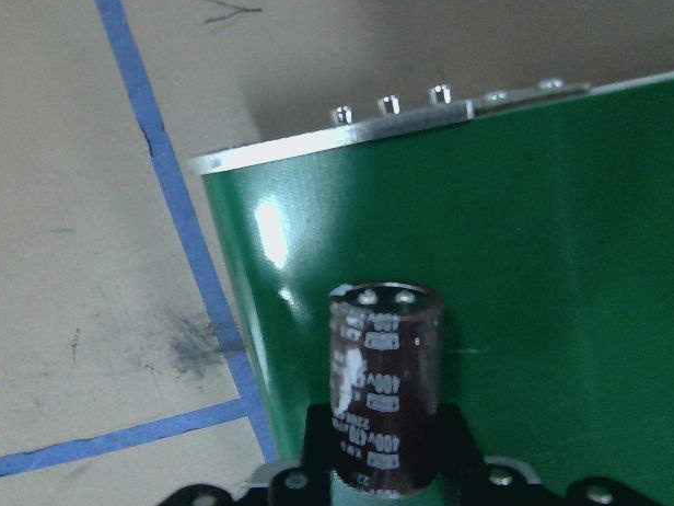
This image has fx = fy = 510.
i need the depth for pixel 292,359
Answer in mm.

Depth: 158 mm.

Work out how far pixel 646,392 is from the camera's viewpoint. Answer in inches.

About 6.2 in from the camera.

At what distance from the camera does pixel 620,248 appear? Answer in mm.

Around 148 mm.

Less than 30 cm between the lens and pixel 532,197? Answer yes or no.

yes

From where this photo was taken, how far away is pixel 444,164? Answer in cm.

14.3 cm or so.

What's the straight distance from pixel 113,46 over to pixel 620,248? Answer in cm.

Roughly 20.0 cm in a straight line.

